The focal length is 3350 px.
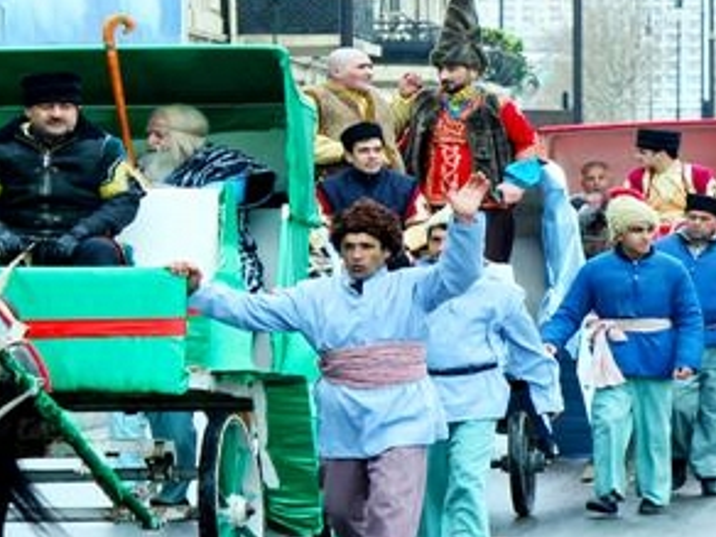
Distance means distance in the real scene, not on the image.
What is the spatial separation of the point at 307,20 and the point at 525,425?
33.7m

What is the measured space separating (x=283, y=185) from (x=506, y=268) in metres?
3.56

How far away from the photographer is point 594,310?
17768 mm

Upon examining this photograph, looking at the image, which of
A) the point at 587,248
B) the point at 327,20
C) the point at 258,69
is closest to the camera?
the point at 258,69

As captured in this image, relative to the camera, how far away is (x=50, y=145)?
1334cm

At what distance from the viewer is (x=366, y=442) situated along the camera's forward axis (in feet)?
42.3

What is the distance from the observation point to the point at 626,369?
1758 cm

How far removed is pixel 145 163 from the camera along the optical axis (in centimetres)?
1496

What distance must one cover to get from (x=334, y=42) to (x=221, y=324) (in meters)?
38.0

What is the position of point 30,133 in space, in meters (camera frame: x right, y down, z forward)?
(-1.31, -0.54, 13.42)

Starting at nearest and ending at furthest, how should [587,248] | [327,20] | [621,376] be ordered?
[621,376]
[587,248]
[327,20]

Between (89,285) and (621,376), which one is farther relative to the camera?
(621,376)

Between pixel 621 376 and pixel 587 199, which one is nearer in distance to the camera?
pixel 621 376

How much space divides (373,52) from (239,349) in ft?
138

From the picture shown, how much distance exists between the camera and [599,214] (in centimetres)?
2133

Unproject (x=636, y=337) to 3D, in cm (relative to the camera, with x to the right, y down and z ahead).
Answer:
(147, 36, 1761)

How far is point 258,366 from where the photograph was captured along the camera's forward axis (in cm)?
1341

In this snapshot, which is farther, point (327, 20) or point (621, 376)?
point (327, 20)

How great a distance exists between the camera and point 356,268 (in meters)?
12.8

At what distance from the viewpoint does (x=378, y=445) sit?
12890mm

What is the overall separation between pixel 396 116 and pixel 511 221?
117 centimetres

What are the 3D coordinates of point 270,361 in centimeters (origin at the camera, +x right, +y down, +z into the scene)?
(-35, 38, 1355)

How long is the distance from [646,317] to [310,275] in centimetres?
317
